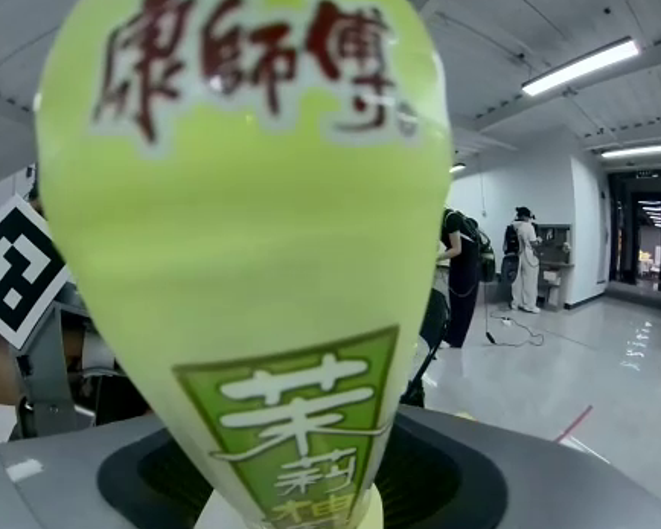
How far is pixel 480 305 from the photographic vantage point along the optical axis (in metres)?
3.330

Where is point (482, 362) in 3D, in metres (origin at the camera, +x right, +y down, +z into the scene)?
(1.317, 0.791, 1.719)

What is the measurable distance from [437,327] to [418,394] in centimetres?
25.0

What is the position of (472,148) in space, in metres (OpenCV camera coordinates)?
(2.878, -2.333, 4.153)

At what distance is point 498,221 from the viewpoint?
4031mm

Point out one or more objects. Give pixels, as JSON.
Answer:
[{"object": "bottle", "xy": [252, 229]}]

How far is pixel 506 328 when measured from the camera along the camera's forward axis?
7.747ft

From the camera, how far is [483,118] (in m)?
2.921

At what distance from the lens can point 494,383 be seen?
139.8 cm

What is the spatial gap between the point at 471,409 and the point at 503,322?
6.225 feet

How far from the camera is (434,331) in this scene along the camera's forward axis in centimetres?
77.5

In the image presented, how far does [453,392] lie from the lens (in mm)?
1358

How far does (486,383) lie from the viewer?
1.410 metres
